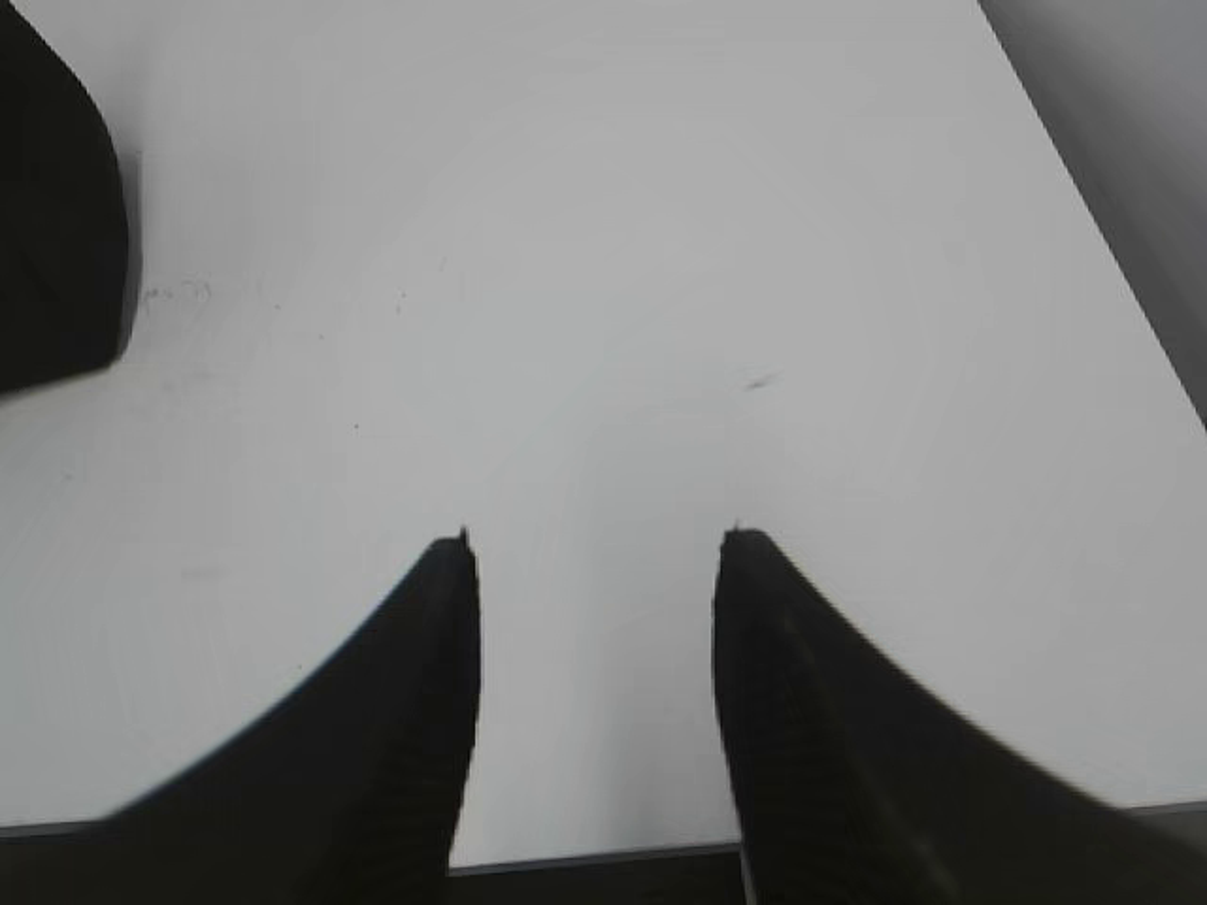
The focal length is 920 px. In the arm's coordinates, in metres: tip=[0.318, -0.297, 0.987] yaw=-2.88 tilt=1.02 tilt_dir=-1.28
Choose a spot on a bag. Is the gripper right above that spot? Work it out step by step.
Bag: pixel (57, 227)
Spot straight below the gripper: (627, 866)
Error right in the image ≈ -0.229 m
Error up in the image ≈ 0.240 m
Image right, in the arm's axes = (cos(yaw), sin(yaw)) = (cos(-2.88), sin(-2.88)) = (-0.966, -0.259)
Image up, in the arm's axes = (-sin(yaw), cos(yaw)) = (0.259, -0.966)
Move = error right · image right + error up · image up = -0.229 · (-0.966, -0.259) + 0.240 · (0.259, -0.966) = (0.283, -0.173) m
Target = tip + move = (0.318, -0.297) + (0.283, -0.173) = (0.601, -0.470) m
Length of the move = √(0.283² + (-0.173)²) = 0.332 m
Lined up (within 0.02 m)? 0.332 ≥ 0.02, so no
